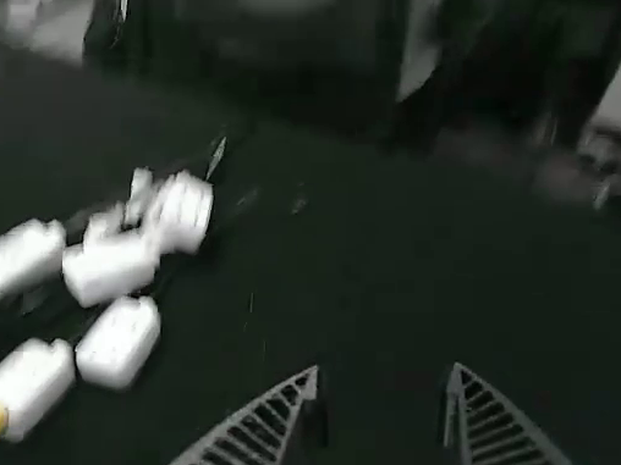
Question: Estimate the white plug located at (113,350)'s real width, not how big it looks in the image. (in cm)
Answer: Roughly 3.6 cm.

Question: What's the camera depth reading for the white outlet socket block located at (34,377) in cm?
Answer: Roughly 30.5 cm.

Question: Along its longest axis, how long is the white plug located at (113,350) in cm?
Answer: Roughly 5.9 cm.

